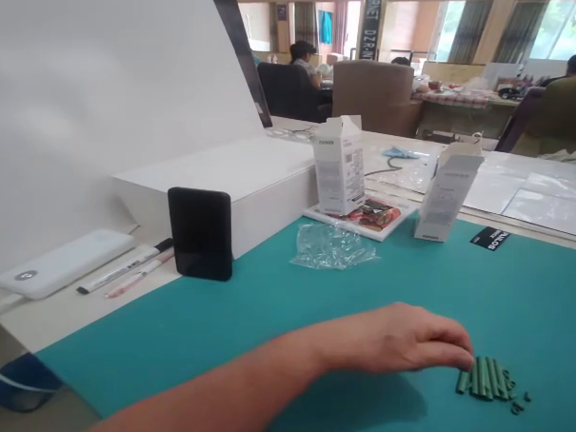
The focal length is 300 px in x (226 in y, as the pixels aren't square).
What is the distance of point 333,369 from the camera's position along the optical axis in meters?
0.204

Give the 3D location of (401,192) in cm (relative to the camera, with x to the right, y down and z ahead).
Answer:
(27.0, -7.4, 67.5)

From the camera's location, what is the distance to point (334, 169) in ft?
1.660

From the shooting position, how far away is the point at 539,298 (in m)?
0.368

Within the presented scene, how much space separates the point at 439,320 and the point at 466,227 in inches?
15.83

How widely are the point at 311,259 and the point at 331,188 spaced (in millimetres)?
179

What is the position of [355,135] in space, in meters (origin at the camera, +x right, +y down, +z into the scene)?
(0.118, -0.186, 0.510)

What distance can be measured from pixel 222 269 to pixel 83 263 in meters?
0.199

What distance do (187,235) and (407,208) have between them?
1.391 ft

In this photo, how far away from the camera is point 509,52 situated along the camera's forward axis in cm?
507.4

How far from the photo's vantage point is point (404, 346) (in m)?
0.200

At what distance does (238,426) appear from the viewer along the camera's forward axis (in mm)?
214

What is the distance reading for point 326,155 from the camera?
0.502m

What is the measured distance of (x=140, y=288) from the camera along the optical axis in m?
0.450

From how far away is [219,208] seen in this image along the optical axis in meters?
0.407

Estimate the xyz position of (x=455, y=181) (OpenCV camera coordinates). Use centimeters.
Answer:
(25.0, -6.9, 41.2)

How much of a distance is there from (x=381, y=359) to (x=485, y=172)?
2.833 ft
